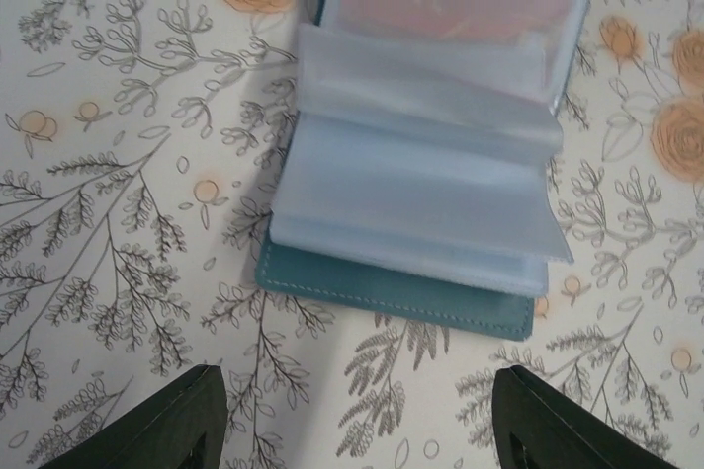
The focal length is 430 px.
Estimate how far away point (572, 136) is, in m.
0.183
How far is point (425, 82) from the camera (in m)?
0.152
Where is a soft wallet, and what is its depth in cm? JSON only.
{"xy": [304, 273], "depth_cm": 14.9}
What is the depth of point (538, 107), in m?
0.160
